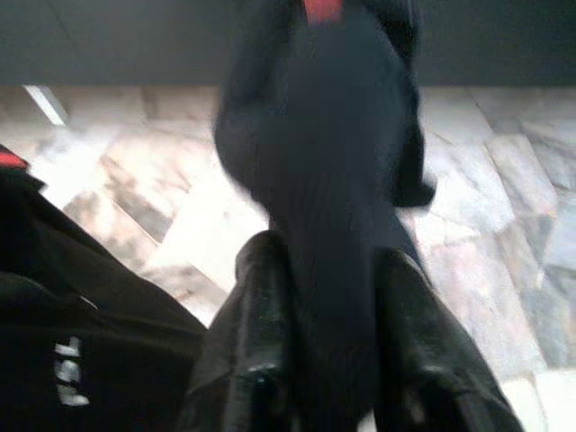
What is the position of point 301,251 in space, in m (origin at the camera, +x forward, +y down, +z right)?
(0.065, 0.006, 0.002)

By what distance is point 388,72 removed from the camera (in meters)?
0.08

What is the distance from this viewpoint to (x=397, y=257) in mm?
76

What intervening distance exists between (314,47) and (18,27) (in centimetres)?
105.3

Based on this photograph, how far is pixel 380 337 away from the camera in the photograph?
62mm

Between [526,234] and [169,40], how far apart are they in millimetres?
1003

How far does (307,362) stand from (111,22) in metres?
0.97

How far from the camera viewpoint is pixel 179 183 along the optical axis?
3.401 feet

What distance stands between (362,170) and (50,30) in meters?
1.04

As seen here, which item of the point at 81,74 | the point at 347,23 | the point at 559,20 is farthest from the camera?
the point at 81,74

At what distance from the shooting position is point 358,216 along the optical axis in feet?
0.21

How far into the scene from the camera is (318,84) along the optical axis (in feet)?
0.25

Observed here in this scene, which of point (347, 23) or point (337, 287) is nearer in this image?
point (337, 287)

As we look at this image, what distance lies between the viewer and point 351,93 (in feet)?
0.24

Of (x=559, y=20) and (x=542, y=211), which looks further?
(x=542, y=211)

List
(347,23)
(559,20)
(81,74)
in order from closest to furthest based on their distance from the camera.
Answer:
(347,23)
(559,20)
(81,74)

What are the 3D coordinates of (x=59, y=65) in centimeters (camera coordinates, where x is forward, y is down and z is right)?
(90.7, -37.7, -56.8)

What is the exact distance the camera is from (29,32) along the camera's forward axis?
84.4 centimetres

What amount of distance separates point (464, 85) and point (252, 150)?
991 mm

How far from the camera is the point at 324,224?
6.4 cm

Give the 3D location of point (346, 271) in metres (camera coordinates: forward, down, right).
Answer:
(0.063, 0.009, 0.010)

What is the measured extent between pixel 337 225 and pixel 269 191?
16mm
